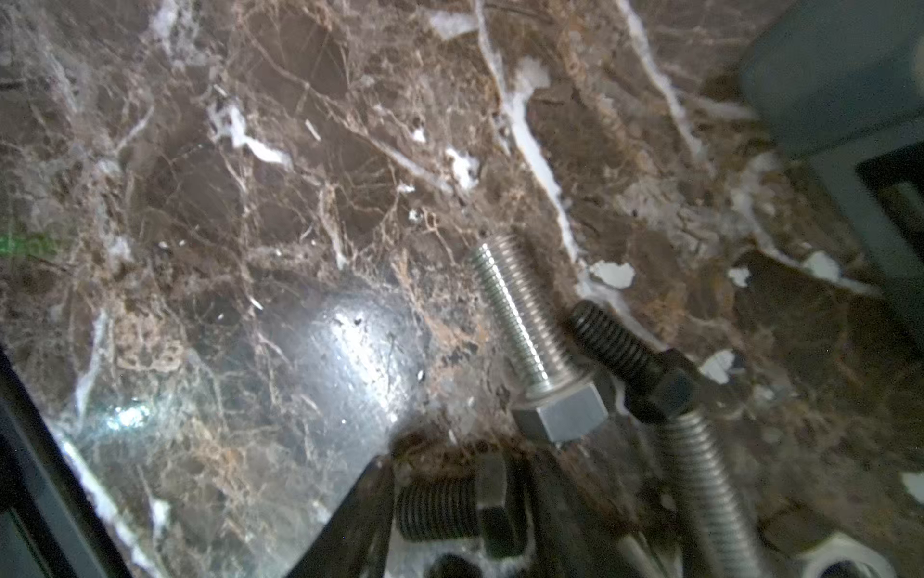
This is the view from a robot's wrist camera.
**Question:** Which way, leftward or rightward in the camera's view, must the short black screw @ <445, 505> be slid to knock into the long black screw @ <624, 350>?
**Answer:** rightward

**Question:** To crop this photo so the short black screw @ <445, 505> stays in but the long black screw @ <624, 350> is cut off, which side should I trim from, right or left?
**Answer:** right

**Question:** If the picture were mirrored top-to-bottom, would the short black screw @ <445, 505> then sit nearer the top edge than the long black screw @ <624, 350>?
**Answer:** yes

